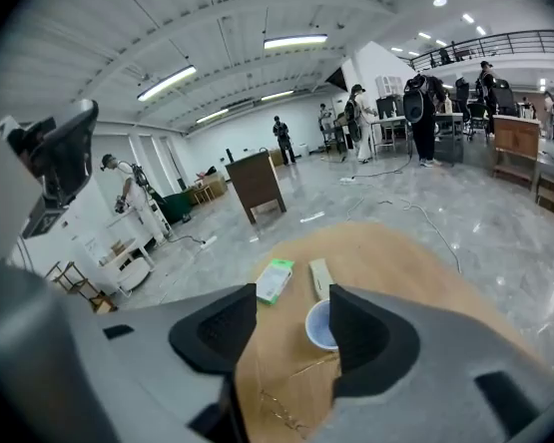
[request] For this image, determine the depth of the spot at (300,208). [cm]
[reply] ~178.3 cm
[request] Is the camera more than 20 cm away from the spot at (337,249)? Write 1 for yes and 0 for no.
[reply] 1
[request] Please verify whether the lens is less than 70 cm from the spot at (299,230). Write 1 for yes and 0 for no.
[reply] 0
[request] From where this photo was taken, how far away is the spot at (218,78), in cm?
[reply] ~245.2 cm
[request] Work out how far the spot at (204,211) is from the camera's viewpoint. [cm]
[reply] ~328.3 cm
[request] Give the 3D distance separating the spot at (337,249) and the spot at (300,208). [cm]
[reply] ~141.0 cm
